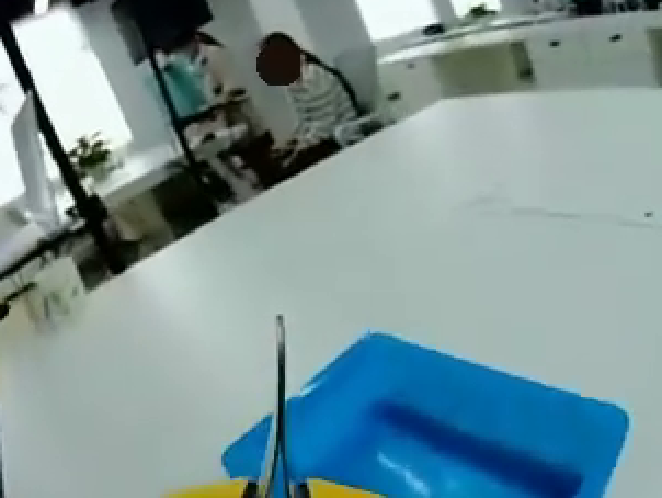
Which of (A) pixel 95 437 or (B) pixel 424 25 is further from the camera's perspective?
(B) pixel 424 25

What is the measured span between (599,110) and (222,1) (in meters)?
4.58

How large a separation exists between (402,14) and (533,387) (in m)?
6.00

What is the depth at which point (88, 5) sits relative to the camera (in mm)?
3647

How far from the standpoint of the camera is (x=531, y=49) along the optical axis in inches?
93.95

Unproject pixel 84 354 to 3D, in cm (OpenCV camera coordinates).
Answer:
(-29.7, 12.9, 49.3)

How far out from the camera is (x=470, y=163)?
2.184 feet

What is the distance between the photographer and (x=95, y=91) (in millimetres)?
3832

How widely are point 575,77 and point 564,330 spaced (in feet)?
8.31

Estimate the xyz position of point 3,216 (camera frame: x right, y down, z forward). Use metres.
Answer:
(-2.974, -0.321, 3.443)

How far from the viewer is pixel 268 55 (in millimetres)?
2104

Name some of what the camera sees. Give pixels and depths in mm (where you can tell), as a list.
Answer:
- container (443, 453): 239 mm
- tweezers (277, 431)

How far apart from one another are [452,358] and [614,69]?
2.55 m

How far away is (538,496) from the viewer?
0.19 meters

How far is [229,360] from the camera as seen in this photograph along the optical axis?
39.6cm

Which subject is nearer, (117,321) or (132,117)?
(117,321)

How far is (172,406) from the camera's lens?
0.35 metres

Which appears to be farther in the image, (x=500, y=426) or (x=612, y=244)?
(x=612, y=244)
